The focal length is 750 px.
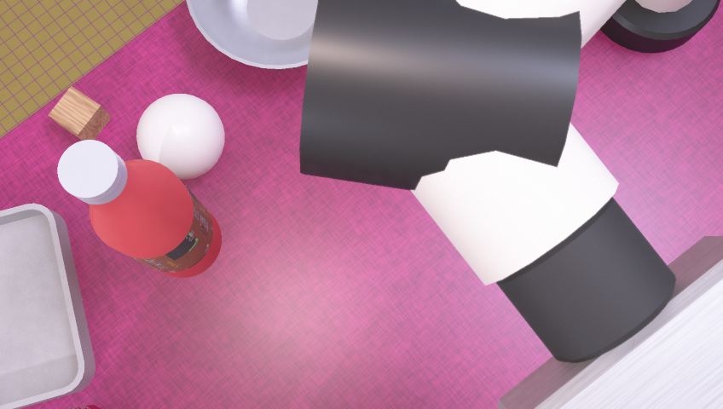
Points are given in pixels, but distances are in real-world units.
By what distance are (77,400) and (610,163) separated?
46.5cm

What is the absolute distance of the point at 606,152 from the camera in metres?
0.626

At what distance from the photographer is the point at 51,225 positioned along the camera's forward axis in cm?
57.9

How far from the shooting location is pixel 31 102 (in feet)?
4.406

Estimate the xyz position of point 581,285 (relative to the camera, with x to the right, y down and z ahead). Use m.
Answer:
(0.074, 0.027, 0.256)

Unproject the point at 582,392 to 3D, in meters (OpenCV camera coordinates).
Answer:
(0.075, 0.064, 0.257)

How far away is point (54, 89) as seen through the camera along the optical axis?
1349mm

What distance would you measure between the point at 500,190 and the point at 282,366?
1.222ft

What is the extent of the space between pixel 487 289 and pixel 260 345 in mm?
184

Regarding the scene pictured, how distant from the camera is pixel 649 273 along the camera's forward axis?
0.259m

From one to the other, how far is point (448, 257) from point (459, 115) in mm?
368

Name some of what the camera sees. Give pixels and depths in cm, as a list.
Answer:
- block (80, 115): 59.2 cm
- ball (181, 135): 55.4 cm
- bottle (141, 209): 43.0 cm

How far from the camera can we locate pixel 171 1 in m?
1.388

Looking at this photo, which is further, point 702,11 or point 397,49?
point 702,11

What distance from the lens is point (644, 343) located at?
258mm

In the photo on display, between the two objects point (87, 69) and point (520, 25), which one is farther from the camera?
point (87, 69)

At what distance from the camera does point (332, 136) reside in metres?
0.255

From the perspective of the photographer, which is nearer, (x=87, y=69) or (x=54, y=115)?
(x=54, y=115)
